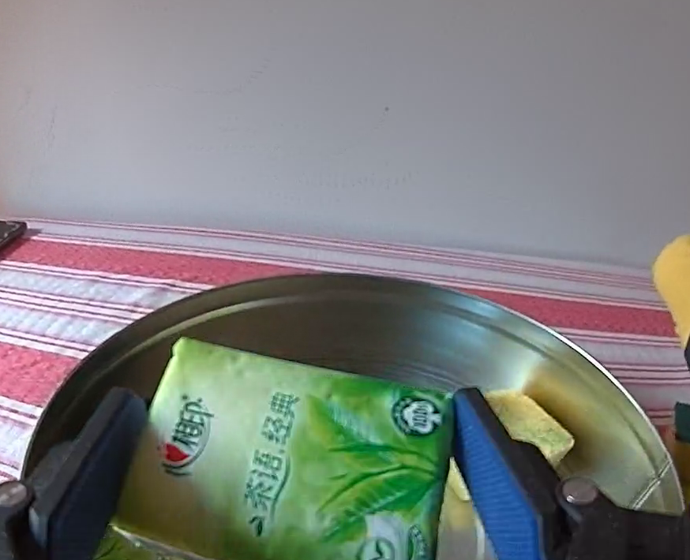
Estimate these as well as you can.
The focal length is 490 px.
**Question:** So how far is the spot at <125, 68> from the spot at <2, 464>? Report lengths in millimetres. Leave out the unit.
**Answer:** 386

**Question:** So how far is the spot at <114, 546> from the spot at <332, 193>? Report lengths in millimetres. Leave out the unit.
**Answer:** 390

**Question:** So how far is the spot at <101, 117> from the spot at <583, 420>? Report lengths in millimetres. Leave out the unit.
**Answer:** 497

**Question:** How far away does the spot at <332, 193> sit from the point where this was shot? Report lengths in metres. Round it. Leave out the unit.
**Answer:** 0.48

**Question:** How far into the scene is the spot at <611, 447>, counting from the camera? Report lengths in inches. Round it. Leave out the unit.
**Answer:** 8

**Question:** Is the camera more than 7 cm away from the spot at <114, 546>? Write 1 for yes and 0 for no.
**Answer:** 1

